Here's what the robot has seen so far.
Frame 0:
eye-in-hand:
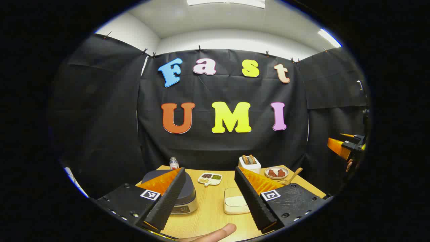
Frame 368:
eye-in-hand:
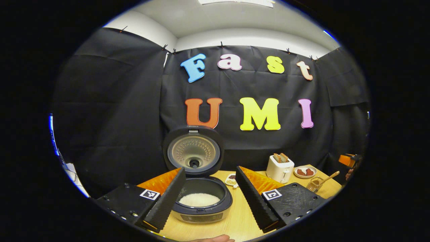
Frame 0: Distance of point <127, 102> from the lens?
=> 715 millimeters.
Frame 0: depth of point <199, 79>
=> 890 millimeters.
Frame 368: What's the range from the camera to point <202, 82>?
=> 879 millimeters.
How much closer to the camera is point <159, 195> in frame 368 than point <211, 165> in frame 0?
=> 778 millimeters.
